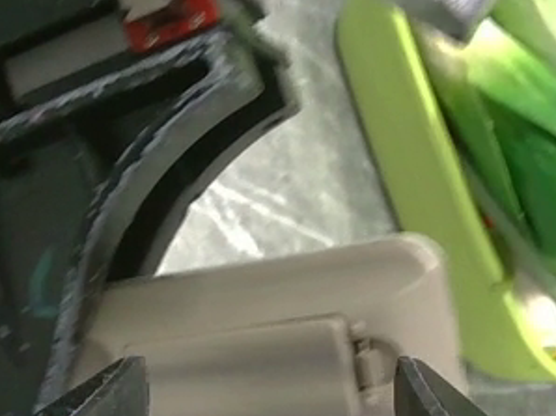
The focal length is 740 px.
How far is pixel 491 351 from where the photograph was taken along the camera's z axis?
462mm

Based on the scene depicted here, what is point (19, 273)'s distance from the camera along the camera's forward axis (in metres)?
0.167

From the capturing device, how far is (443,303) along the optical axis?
163 mm

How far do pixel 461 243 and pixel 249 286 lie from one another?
310 millimetres

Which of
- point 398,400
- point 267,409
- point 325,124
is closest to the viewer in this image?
point 398,400

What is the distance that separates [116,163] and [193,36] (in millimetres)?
31

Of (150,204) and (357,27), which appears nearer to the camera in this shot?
(150,204)

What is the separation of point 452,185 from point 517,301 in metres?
0.081

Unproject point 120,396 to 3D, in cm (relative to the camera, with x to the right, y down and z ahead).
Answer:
(-2.8, 3.3, 12.6)

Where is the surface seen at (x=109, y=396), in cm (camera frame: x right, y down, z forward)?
(-2.8, 3.1, 12.0)

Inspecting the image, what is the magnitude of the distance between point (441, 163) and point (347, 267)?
308mm

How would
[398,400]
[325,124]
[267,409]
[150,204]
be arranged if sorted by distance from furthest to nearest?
[325,124] → [150,204] → [267,409] → [398,400]

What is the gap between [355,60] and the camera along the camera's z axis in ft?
1.754

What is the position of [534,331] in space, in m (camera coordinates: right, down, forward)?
(0.158, 0.076, 0.442)

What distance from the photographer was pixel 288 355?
16.4 centimetres

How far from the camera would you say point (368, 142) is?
0.540 meters

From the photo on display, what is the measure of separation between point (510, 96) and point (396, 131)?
9.4 cm

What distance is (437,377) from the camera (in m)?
0.127

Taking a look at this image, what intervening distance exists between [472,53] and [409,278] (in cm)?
32.9

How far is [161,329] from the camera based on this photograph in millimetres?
175

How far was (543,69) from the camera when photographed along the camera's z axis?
0.443 meters

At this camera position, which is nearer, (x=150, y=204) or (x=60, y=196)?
(x=60, y=196)

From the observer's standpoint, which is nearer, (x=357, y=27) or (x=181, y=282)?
(x=181, y=282)
